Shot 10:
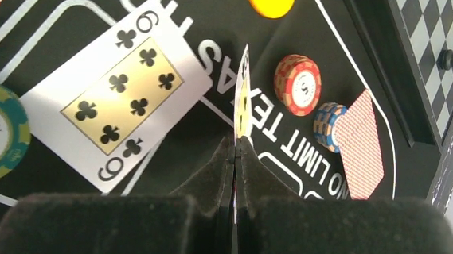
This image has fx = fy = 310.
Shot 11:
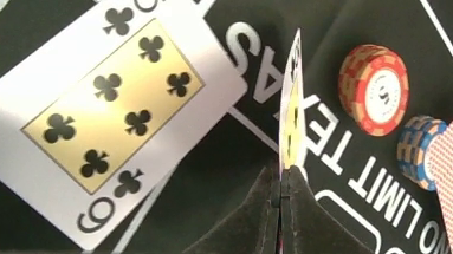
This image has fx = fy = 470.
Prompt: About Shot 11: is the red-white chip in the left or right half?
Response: Right

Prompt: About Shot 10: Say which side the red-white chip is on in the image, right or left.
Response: Right

